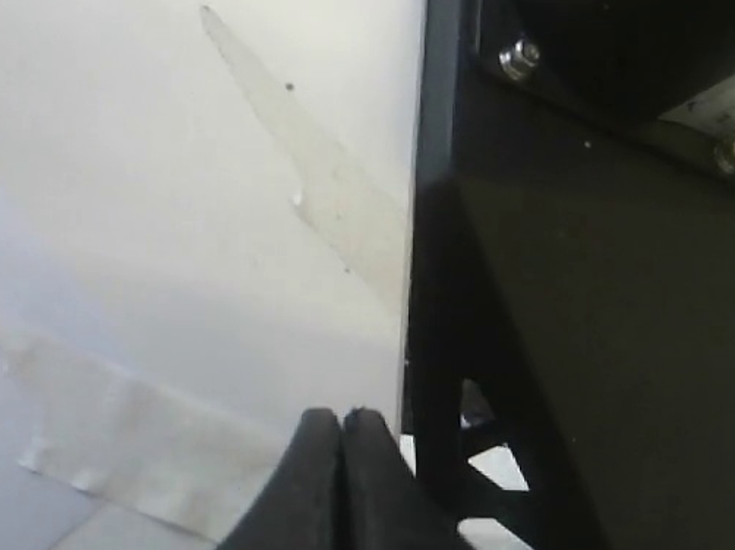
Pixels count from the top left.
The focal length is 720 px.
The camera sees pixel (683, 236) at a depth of 0.187 m.
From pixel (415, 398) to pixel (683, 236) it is 0.090 m.
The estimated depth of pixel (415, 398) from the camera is 0.143 m.
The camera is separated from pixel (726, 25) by 0.149 m.
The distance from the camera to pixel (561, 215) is 0.168 m.
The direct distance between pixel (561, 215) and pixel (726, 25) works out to 0.049 m.
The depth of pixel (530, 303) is 0.158 m.
